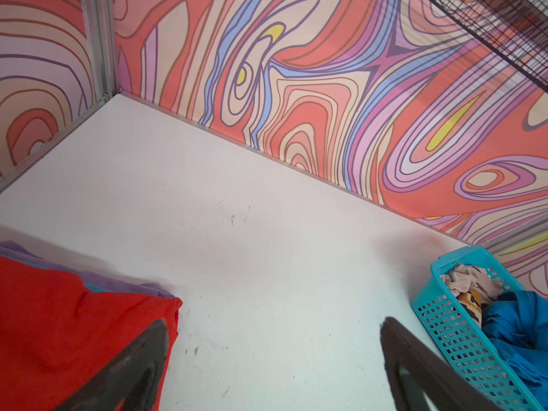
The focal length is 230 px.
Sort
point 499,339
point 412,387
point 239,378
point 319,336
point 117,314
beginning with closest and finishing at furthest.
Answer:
point 412,387, point 117,314, point 239,378, point 319,336, point 499,339

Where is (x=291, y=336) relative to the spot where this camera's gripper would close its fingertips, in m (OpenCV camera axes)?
(0.028, 0.138, 0.262)

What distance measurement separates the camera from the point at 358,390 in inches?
13.83

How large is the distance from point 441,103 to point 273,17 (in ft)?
1.292

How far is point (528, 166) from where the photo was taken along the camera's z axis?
0.579m

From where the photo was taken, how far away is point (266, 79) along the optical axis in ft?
1.623

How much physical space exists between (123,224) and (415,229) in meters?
0.714

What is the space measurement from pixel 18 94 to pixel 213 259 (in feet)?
1.231

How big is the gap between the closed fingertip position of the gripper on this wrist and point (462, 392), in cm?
6.1

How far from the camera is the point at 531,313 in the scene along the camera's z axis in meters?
0.426

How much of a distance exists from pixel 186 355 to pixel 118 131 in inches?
15.57

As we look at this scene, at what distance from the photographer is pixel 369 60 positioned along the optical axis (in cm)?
45.4

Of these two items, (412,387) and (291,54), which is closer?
(412,387)

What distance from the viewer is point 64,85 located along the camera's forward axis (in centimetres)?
41.8

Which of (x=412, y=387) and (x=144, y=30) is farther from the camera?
(x=144, y=30)

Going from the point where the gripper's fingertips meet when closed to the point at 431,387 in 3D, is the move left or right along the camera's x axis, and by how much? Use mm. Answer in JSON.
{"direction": "right", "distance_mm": 44}

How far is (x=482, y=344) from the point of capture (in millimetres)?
371

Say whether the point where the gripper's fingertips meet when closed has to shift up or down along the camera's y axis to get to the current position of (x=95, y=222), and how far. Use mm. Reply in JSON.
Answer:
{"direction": "up", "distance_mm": 27}

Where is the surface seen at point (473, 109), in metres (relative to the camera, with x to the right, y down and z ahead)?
(0.439, -0.197, 0.502)

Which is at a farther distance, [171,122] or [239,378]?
[171,122]

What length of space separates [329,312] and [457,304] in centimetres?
21.8

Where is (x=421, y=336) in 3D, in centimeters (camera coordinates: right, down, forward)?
(29.0, 24.1, 45.5)

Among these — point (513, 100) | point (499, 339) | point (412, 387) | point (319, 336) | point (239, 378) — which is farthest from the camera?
point (513, 100)

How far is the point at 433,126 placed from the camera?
535 mm

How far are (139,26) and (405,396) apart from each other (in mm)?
616

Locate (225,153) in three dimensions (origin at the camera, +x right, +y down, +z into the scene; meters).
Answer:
(-0.112, -0.112, 0.529)

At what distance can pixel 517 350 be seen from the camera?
37.9cm
